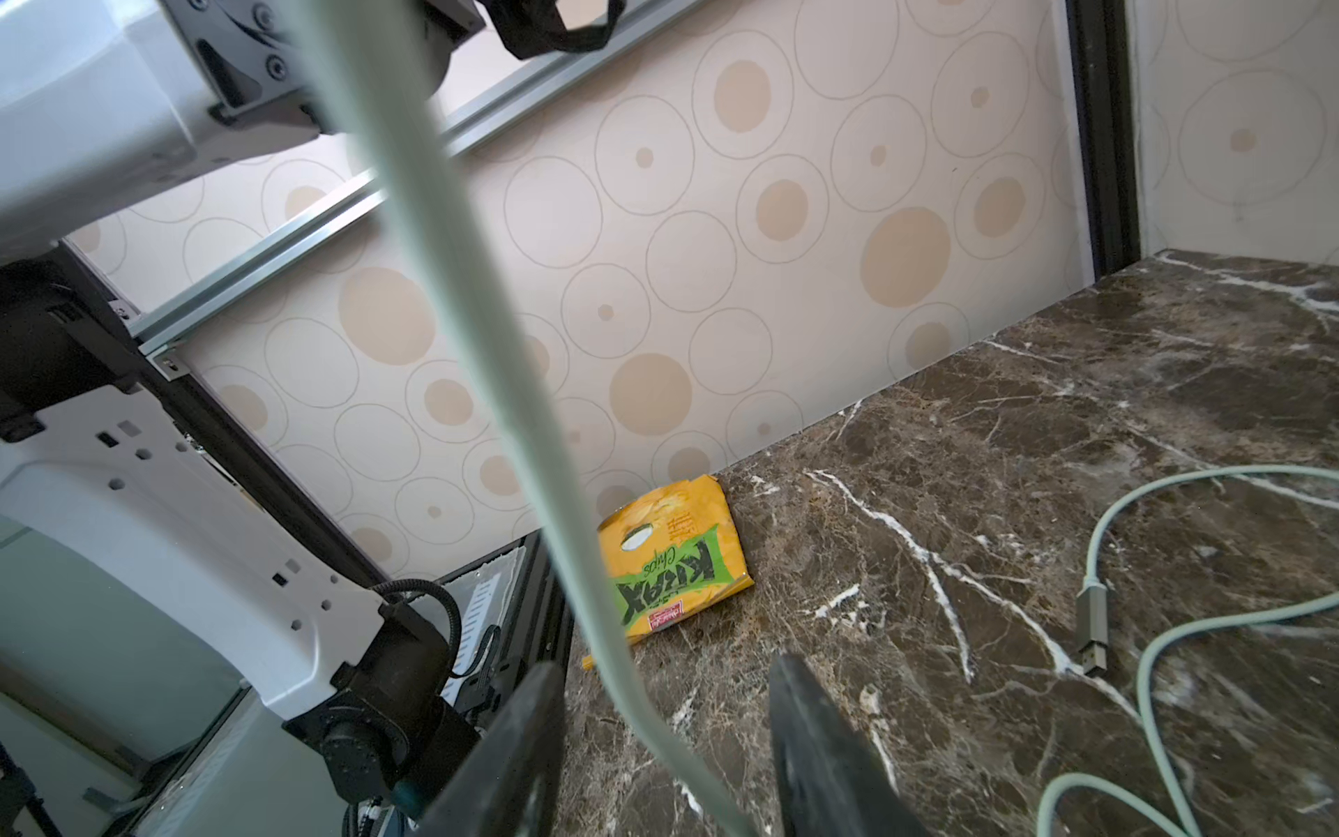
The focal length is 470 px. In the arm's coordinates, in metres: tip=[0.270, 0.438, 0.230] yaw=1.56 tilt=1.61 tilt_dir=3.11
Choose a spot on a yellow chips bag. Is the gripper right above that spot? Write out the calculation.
Yellow chips bag: pixel (671, 550)
Spot straight below the gripper: (663, 680)
Offset right in the image ≈ -0.087 m
Offset up in the image ≈ 0.303 m
Image right, in the arm's axes = (cos(yaw), sin(yaw)) = (cos(1.56), sin(1.56)) = (0.011, 1.000)
Image up, in the arm's axes = (-sin(yaw), cos(yaw)) = (-1.000, 0.011)
Move = offset right * image right + offset up * image up = -0.087 * (0.011, 1.000) + 0.303 * (-1.000, 0.011) = (-0.304, -0.084) m
Goal = tip + move = (0.270, 0.438) + (-0.304, -0.084) = (-0.034, 0.354) m
Distance to move = sqrt((-0.304)^2 + (-0.084)^2) = 0.315 m
Lined up (within 0.02 m)? 0.315 >= 0.02, so no
